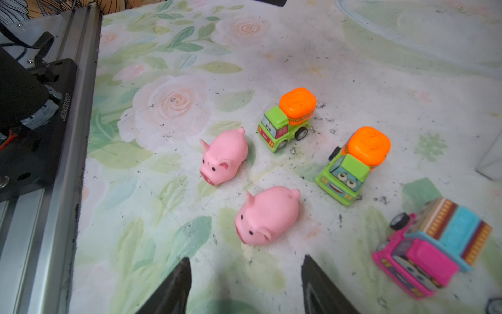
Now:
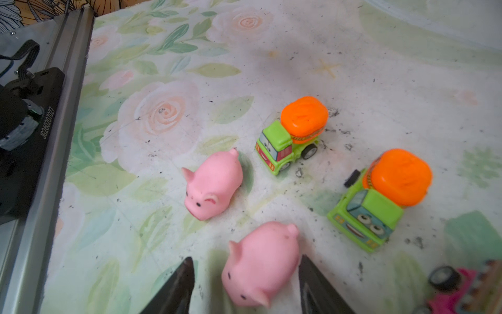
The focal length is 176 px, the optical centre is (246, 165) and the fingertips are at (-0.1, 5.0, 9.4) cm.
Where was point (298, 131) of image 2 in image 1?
[293, 113]
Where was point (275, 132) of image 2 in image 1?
[274, 114]
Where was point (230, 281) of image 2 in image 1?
[242, 221]
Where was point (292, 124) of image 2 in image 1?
[289, 108]
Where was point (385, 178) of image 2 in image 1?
[357, 146]
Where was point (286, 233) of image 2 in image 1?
[290, 194]
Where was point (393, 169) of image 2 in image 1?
[363, 139]
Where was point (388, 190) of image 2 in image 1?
[359, 155]
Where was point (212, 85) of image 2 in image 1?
[218, 80]
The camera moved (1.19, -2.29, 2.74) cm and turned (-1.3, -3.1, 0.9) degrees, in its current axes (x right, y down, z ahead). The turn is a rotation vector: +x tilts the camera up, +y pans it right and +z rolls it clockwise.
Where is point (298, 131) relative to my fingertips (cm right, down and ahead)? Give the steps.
Match in image 1: (293, 113)
Lens distortion: small, but non-square pixels can throw off triangulation
Estimated depth: about 11.2 cm
Right of the camera: about 3.3 cm
Down from the camera: about -2.0 cm
Offset = (right, down, depth) - fingertips = (3.3, -2.0, 11.2) - (-0.1, 5.0, 9.4) = (3.4, -7.0, 1.8) cm
Between the fingers? no
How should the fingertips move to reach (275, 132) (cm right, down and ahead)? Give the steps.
Match in image 1: (274, 114)
Lens distortion: small
With the camera's turn undone = (274, 114) rotated by (1.3, 3.1, -0.9) degrees = (283, 109)
Disparity in y = 109 - 132 = -23 px
Pixels from centre = 109 - 165 = -56 px
Depth = (focal length * move down - pixels from centre * move ahead) / disparity = (176 * (-2.29) - (-56) * 2.74) / (-23) = (-403.04 - (-153.44)) / (-23) = -249.6 / (-23) = 10.9 cm
Right of the camera = (x - centre x) * depth / focal length = (275 - 246) * 10.9 / 176 = 1.8 cm
Down from the camera = (y - centre y) * depth / focal length = (132 - 165) * 10.9 / 176 = -2.0 cm
Offset = (right, down, depth) - fingertips = (1.8, -2.0, 10.9) - (-0.1, 5.0, 9.4) = (1.9, -7.0, 1.5) cm
Between the fingers? no
